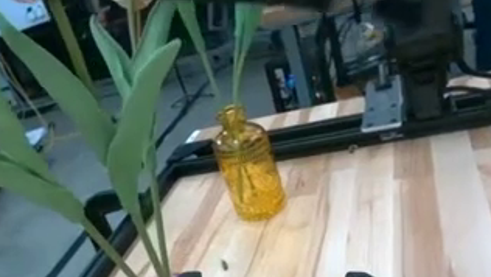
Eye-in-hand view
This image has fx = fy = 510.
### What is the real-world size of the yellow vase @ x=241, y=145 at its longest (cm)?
approximately 13.5cm

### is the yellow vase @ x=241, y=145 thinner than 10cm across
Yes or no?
yes

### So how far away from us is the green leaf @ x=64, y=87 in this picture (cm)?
approximately 20.4cm

